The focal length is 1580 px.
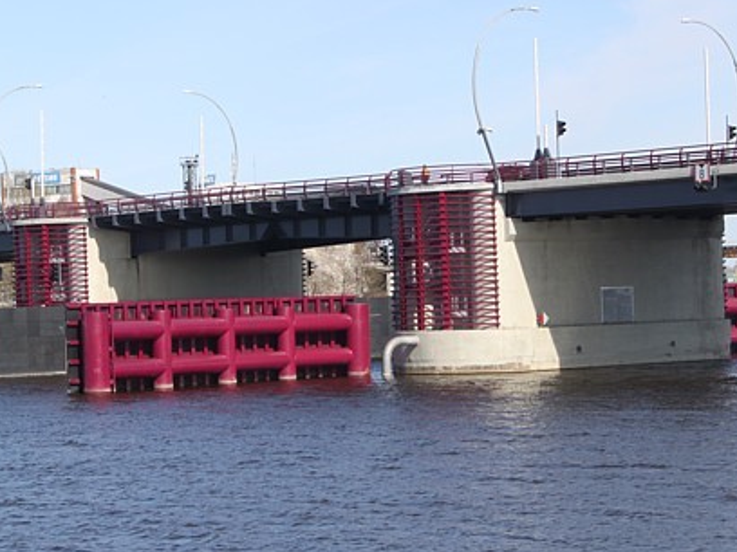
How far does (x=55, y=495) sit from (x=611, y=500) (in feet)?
48.8

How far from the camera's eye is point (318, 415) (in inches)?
2433

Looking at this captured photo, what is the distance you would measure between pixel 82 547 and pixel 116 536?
48.8 inches

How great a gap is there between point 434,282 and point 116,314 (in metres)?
15.9

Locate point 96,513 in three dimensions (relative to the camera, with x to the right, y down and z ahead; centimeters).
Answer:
(-669, 585, 3869)

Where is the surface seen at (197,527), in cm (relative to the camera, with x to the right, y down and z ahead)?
(-390, 576, 3596)

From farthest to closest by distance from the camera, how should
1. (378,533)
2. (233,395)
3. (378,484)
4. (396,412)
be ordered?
(233,395)
(396,412)
(378,484)
(378,533)

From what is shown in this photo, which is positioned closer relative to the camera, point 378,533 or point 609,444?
point 378,533

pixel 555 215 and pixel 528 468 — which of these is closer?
pixel 528 468

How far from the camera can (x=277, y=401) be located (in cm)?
6979

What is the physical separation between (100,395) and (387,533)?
44.4m

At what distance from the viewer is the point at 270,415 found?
205 feet

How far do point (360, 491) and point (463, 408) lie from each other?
2228 centimetres

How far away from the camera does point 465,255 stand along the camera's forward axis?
78.7m

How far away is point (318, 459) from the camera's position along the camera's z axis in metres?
47.6

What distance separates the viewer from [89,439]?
55797 millimetres

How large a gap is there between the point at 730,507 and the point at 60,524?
51.3 ft

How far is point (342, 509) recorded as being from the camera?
37.7 meters

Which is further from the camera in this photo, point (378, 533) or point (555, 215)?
point (555, 215)

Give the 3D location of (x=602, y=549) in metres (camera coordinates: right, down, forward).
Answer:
(4.70, 5.50, 31.63)

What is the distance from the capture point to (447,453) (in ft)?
158

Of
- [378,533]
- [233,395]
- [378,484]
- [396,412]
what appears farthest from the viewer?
[233,395]

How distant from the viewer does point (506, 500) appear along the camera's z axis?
38374 mm
